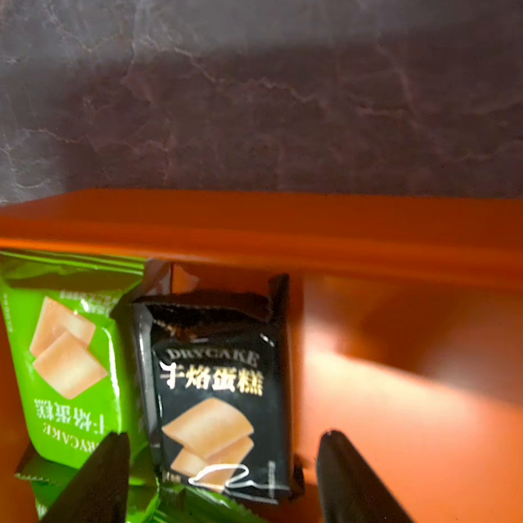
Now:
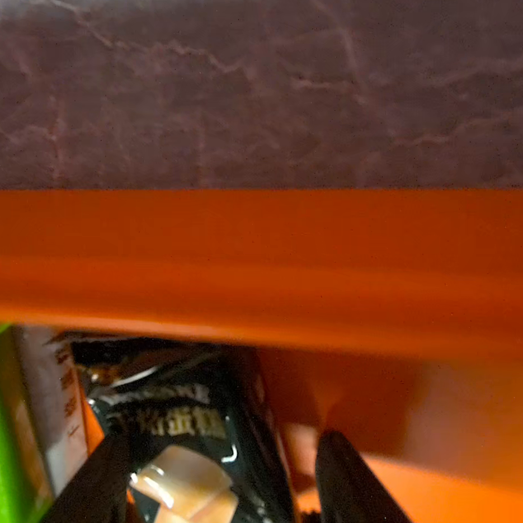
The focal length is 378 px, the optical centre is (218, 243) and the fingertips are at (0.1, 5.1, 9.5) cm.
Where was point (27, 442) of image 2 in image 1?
[137, 376]
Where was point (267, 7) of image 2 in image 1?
[339, 52]
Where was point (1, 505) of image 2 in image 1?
[116, 422]
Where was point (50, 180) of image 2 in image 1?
[161, 182]
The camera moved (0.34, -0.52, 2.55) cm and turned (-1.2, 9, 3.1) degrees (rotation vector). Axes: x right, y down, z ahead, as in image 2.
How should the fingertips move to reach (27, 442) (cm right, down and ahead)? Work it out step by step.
Same point in image 1: (137, 376)
Lens distortion: small
Corrected for the turn = (137, 376) rotated by (1.2, -9, -3.1) degrees = (81, 379)
Disparity in y = 379 - 442 = -63 px
Pixels from centre = 379 - 243 = 136 px
Depth = (focal length * move down - pixels from centre * move ahead) / disparity = (378 * (-0.52) - 136 * 2.55) / (-63) = (-196.56 - 346.8) / (-63) = -543.36 / (-63) = 8.6 cm
Right of the camera ~ -4.4 cm
Down from the camera ~ 4.2 cm
From the fingertips = (right, down, depth) - fingertips = (-4.4, 4.2, 8.6) - (0.1, 5.1, 9.5) = (-4.5, -0.9, -0.9) cm
Would the fingertips close on that exact spot? maybe
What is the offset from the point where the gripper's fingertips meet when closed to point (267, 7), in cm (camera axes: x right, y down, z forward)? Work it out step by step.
Same point in image 1: (339, 52)
Lens distortion: small
Corrected for the turn = (339, 52) rotated by (1.2, -9, -3.1) degrees = (267, 44)
Disparity in y = 44 - 7 = 37 px
Pixels from centre = 44 - 243 = -199 px
Depth = (focal length * move down - pixels from centre * move ahead) / disparity = (378 * (-0.52) - (-199) * 2.55) / 37 = (-196.56 - (-507.45)) / 37 = 310.89 / 37 = 8.4 cm
Right of the camera ~ 1.1 cm
Down from the camera ~ -4.9 cm
From the fingertips = (right, down, depth) - fingertips = (1.1, -4.9, 8.4) - (0.1, 5.1, 9.5) = (1.0, -10.0, -1.1) cm
Would the fingertips close on that exact spot? no
